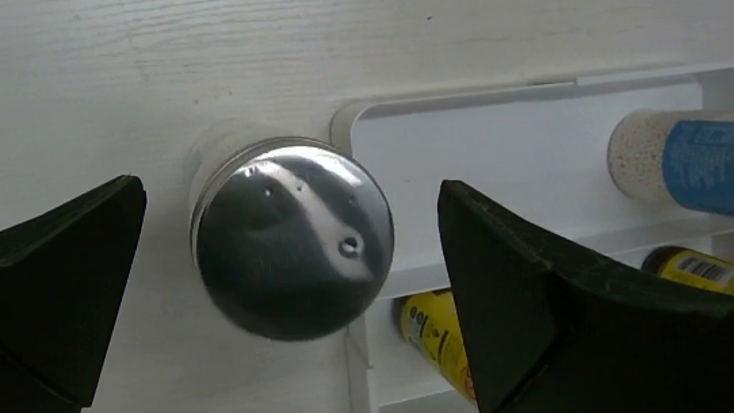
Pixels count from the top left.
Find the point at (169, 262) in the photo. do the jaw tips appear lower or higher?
higher
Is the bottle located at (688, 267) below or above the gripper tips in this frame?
below
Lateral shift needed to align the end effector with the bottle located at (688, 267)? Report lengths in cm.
23.9 to the right
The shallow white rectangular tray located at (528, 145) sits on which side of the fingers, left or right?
right
